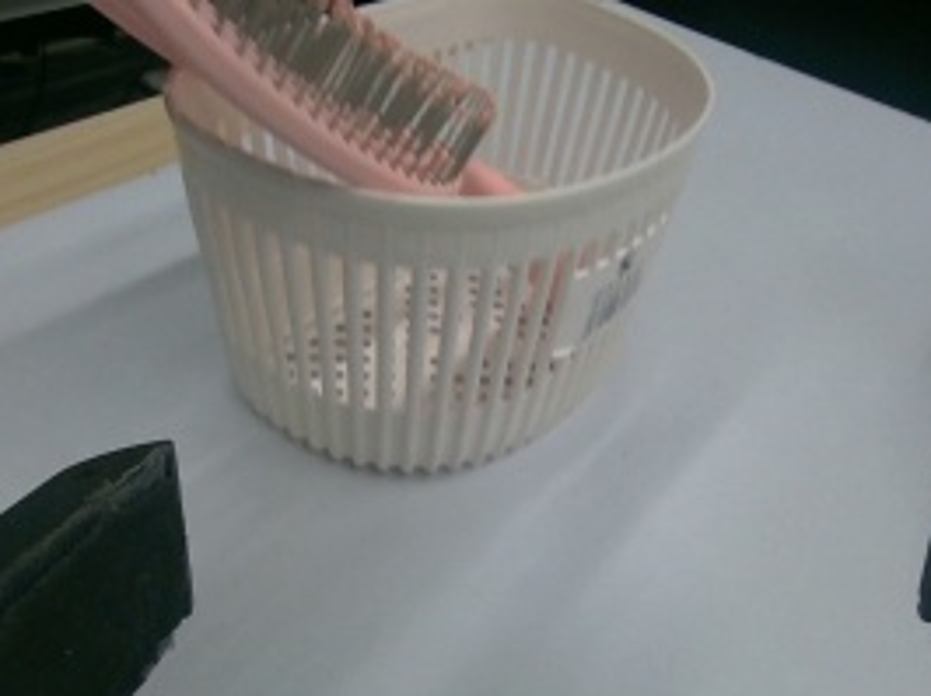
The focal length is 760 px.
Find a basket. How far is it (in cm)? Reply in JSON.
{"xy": [421, 313], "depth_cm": 18.7}
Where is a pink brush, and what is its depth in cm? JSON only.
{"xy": [376, 113], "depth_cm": 17.1}
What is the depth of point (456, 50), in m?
0.267
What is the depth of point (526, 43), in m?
0.276
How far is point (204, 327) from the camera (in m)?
0.276
